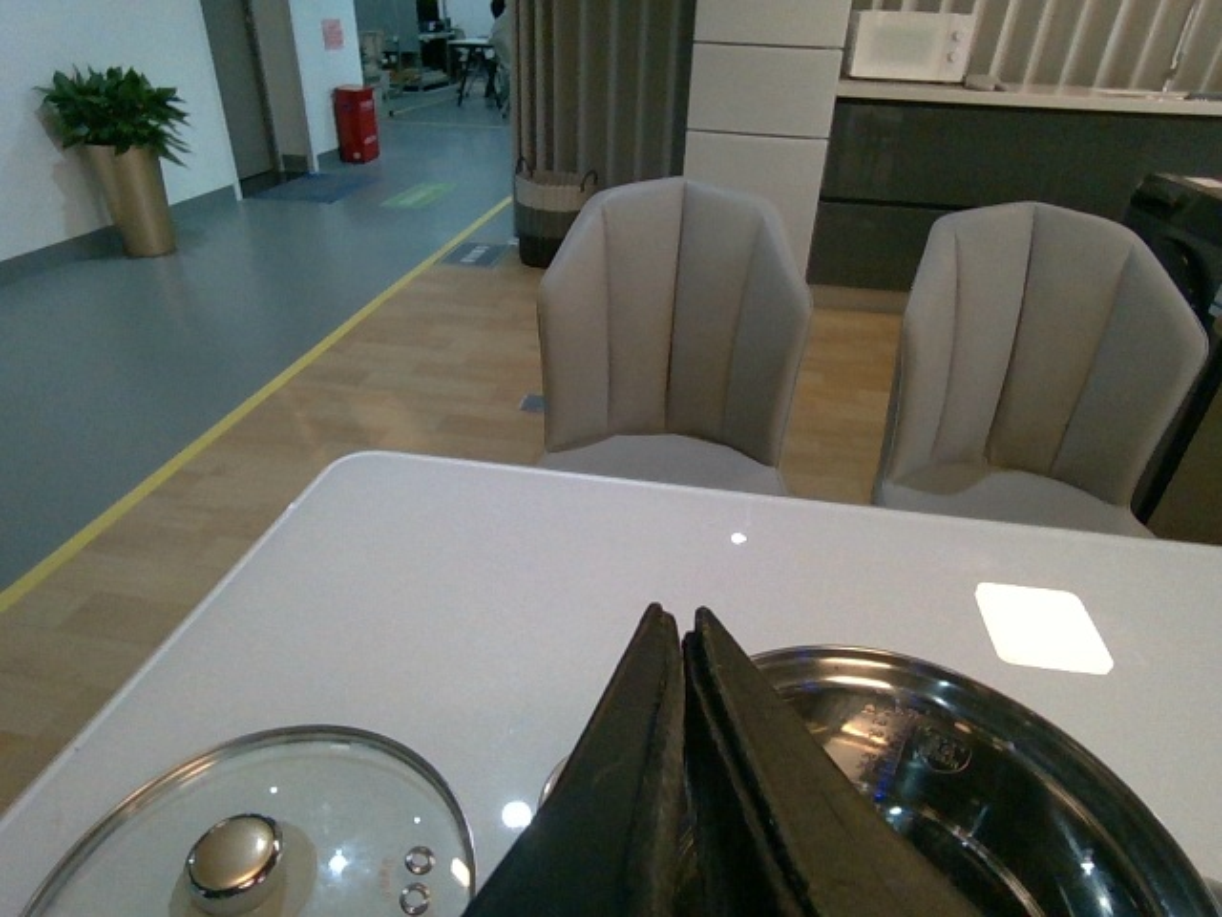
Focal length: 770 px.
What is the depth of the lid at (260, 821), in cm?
46.6
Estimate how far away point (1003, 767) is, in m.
0.36
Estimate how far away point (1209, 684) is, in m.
0.59
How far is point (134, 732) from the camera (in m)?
0.53
